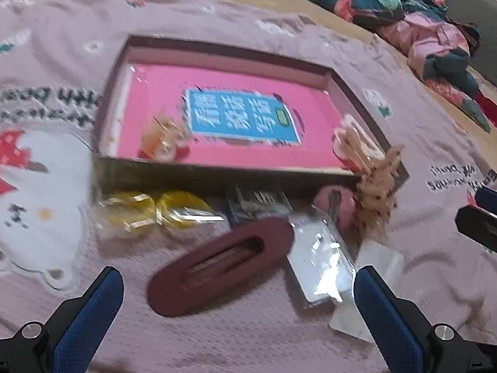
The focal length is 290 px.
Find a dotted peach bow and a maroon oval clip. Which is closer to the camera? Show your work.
Dotted peach bow: pixel (377, 184), depth ≈ 20.7 cm
Maroon oval clip: pixel (221, 265), depth ≈ 18.2 cm
Compare the depths: 18.2 < 20.7
Answer: maroon oval clip
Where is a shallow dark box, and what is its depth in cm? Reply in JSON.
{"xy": [353, 102], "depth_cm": 36.9}
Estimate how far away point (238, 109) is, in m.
0.319
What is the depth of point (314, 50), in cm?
52.2
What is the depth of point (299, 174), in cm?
22.8
